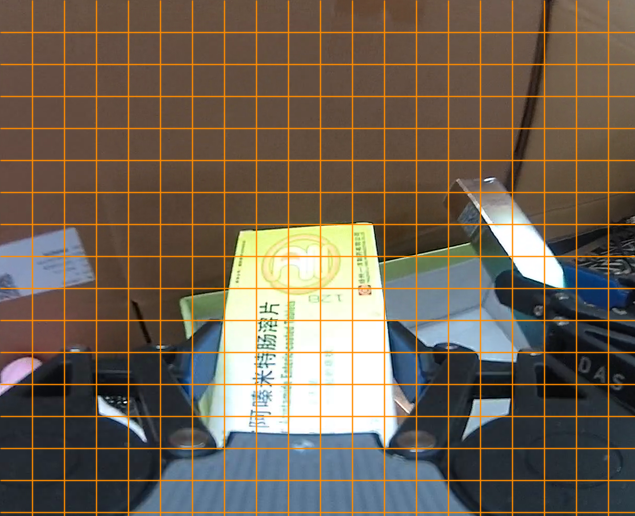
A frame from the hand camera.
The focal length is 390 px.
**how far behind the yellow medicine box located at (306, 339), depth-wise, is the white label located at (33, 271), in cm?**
Looks like 5.8 centimeters.

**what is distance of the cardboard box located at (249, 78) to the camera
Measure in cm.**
Around 18.5 centimeters.

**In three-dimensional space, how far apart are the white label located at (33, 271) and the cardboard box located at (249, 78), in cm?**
Straight line: 17.4 centimeters.

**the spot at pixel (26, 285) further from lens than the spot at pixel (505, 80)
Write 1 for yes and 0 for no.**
0

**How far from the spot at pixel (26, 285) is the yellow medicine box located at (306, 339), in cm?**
It's about 18.9 centimeters.

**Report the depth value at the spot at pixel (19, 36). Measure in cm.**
11.9 centimeters.

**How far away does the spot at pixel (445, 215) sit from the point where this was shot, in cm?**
Its depth is about 31.6 centimeters.

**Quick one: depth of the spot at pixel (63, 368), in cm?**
It's 8.0 centimeters away.

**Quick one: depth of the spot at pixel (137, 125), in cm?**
17.4 centimeters from the camera.

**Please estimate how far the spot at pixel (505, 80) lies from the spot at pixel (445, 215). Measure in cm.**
Somewhere around 12.5 centimeters.

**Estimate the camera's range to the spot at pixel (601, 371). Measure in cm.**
10.6 centimeters.

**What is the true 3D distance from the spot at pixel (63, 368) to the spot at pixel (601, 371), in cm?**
I'd say 16.8 centimeters.

